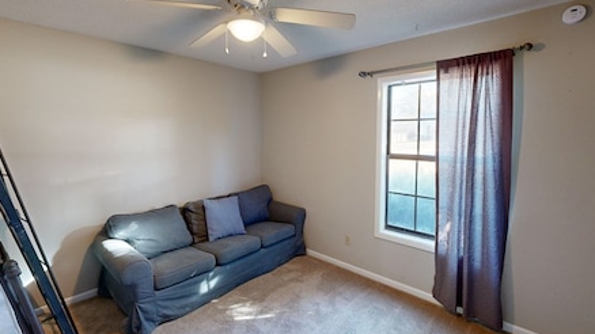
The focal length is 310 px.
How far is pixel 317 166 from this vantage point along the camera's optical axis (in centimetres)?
369

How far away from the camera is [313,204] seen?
12.4 ft

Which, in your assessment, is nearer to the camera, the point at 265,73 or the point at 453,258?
the point at 453,258

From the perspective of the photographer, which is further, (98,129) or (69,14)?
(98,129)

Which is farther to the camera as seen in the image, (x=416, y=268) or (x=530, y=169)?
(x=416, y=268)

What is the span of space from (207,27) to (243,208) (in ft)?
6.80

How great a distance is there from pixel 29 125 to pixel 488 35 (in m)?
3.74

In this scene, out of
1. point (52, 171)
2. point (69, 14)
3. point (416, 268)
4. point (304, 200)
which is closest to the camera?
point (69, 14)

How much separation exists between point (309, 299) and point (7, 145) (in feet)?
9.23

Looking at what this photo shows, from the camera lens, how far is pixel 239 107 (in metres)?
4.01

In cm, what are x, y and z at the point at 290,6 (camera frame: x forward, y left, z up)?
(207, 6, 113)

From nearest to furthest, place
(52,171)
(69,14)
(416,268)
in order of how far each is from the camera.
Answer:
1. (69,14)
2. (52,171)
3. (416,268)

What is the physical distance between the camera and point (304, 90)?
370cm

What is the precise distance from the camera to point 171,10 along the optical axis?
2.07 m

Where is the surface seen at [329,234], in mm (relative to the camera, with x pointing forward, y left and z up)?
(3681, -356, -774)

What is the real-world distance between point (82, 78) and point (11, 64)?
482 mm

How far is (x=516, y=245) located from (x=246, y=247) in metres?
2.26

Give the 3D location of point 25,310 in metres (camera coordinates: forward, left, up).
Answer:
(1.59, 1.46, -0.76)

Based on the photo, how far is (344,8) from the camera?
7.07 ft

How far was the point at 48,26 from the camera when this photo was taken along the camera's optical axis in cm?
235

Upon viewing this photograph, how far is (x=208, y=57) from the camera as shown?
3.41 metres

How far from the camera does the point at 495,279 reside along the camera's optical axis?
249cm

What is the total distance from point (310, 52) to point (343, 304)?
2.50 metres
